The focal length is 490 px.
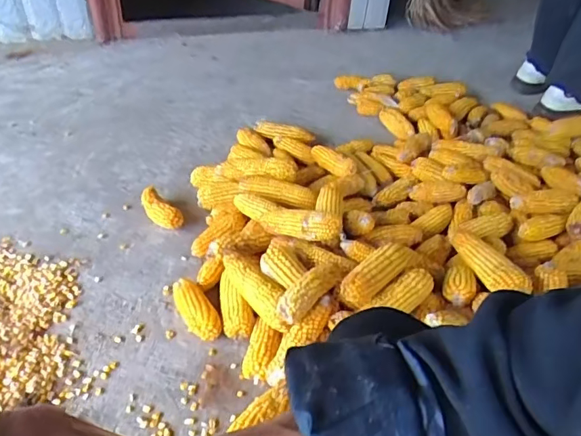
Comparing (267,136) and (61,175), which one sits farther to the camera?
(267,136)

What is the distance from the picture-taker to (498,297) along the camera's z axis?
32.3 cm

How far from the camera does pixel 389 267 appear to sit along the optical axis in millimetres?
792

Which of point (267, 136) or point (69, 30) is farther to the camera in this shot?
point (69, 30)

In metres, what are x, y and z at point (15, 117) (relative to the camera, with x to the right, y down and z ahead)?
(-0.696, -0.254, 1.250)

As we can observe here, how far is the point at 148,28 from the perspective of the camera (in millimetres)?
1640

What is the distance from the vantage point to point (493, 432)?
263 millimetres

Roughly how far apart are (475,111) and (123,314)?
118.2 centimetres

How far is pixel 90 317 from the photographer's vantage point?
2.762 ft

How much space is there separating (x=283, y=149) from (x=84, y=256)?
53.5 centimetres

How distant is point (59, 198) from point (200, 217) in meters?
0.312

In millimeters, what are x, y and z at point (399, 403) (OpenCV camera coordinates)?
(61, 104, 276)

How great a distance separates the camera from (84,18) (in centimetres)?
150.4

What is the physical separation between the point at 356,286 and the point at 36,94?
1.065 metres

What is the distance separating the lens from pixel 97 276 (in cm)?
90.9

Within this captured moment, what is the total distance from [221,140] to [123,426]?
782 millimetres

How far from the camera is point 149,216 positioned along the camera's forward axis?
101.5cm

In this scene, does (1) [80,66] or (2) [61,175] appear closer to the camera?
(2) [61,175]

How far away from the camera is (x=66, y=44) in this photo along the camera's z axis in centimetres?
147.9

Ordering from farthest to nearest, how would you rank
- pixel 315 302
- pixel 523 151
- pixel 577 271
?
pixel 523 151
pixel 577 271
pixel 315 302

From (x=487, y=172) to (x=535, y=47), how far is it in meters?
0.802

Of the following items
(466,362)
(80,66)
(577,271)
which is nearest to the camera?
(466,362)

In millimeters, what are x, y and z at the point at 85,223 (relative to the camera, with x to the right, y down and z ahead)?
(-419, 10, 1012)
